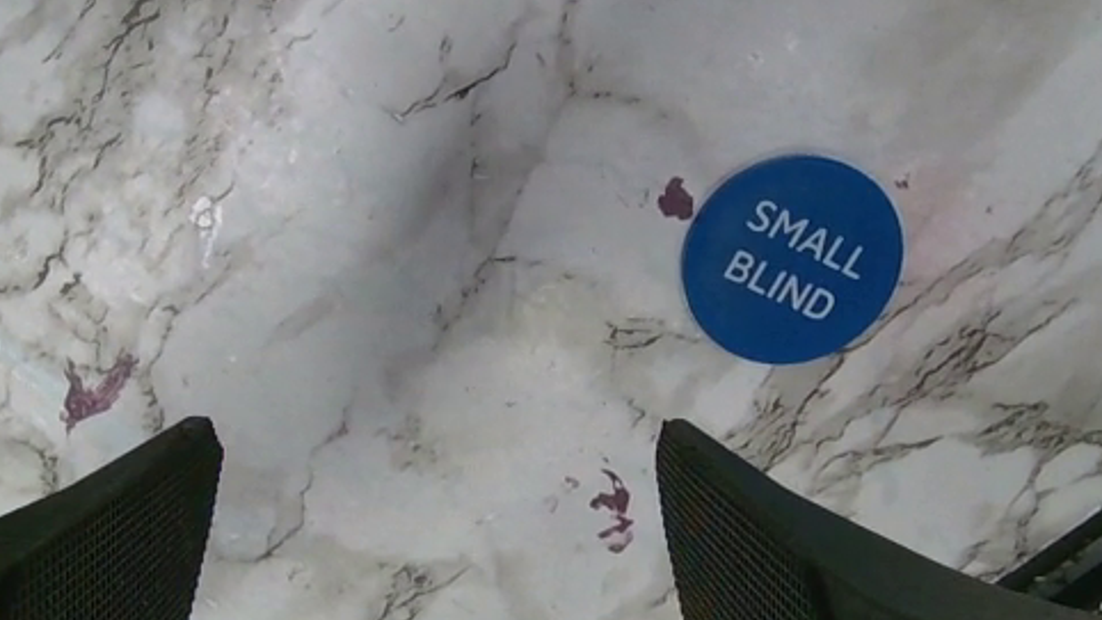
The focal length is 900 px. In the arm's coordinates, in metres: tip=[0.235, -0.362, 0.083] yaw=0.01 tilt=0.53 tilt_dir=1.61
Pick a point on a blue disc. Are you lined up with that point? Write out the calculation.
Blue disc: pixel (796, 248)
Where the gripper would land: (453, 311)
Error right in the picture ≈ 0.078 m
Error up in the picture ≈ 0.016 m
Picture right, in the arm's axes = (cos(yaw), sin(yaw)) = (cos(0.01), sin(0.01)) = (1.000, 0.010)
Picture up, in the arm's axes = (-sin(yaw), cos(yaw)) = (-0.010, 1.000)
Move = error right × picture right + error up × picture up = 0.078 × (1.000, 0.010) + 0.016 × (-0.010, 1.000) = (0.078, 0.017) m
New position = tip + move = (0.235, -0.362) + (0.078, 0.017) = (0.313, -0.345) m
Distance to move = √(0.078² + 0.017²) = 0.080 m
Lined up (within 0.02 m)? 0.080 ≥ 0.02, so no
